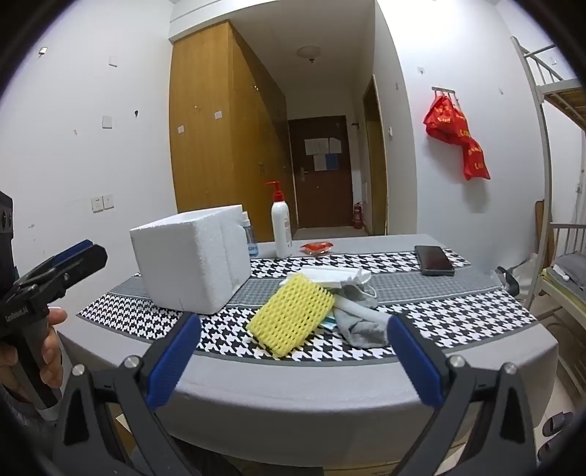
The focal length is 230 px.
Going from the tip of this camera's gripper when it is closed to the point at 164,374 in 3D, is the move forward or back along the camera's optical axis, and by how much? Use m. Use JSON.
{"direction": "back", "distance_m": 0.063}

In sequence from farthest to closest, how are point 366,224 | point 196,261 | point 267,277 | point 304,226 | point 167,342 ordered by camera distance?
point 304,226 > point 366,224 > point 267,277 > point 196,261 > point 167,342

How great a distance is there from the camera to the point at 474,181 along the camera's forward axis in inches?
45.98

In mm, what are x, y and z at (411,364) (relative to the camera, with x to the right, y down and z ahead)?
(50, 49, 76)

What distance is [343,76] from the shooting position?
8.840ft

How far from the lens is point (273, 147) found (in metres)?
2.682

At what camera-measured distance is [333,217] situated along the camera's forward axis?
13.435 ft

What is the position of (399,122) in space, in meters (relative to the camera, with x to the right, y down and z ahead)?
(0.815, -0.975, 1.394)

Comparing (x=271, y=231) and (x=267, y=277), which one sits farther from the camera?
(x=271, y=231)

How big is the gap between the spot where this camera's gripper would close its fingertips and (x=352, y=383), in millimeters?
141

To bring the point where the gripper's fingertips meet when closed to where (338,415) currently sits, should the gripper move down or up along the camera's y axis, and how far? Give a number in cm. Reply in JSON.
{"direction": "down", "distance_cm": 12.5}

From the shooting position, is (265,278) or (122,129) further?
(122,129)

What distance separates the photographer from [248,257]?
49.3 centimetres

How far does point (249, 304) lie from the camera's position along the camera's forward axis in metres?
0.386

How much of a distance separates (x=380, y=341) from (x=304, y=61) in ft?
10.715

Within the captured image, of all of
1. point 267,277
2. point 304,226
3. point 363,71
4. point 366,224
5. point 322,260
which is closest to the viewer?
point 267,277

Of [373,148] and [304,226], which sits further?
[304,226]

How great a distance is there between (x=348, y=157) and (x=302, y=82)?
5.182ft

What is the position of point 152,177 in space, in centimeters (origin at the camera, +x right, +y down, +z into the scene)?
(-106.8, -54.1, 139.7)

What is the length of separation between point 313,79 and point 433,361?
12.895 feet

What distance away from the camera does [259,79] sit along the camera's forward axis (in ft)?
6.793

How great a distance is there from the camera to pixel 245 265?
477 millimetres

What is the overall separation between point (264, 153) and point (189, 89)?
3.730 feet

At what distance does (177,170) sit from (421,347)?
1.985 m

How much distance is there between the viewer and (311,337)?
286 millimetres

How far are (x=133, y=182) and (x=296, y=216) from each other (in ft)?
10.286

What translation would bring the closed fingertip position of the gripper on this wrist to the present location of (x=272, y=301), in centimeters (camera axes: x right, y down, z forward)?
(-3.0, 3.5, 17.0)
